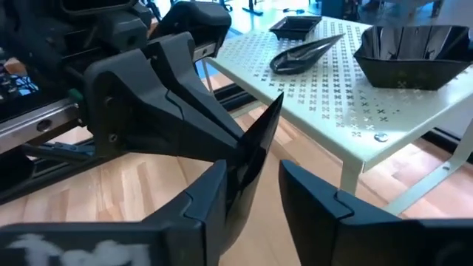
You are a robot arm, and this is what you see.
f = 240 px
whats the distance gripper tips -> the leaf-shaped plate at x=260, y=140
1.4 cm.
